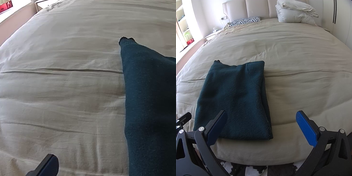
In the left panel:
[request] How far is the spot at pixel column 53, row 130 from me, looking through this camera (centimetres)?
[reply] 22.3 centimetres.
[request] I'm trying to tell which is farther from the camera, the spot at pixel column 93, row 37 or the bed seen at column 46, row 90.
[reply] The spot at pixel column 93, row 37.
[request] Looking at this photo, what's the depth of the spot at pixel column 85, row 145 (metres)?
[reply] 0.199 metres.
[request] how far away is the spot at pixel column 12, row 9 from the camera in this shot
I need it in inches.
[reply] 64.6 inches.
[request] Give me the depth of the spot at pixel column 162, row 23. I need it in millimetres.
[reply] 470 millimetres.
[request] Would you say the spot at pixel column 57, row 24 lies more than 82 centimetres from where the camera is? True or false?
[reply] False.
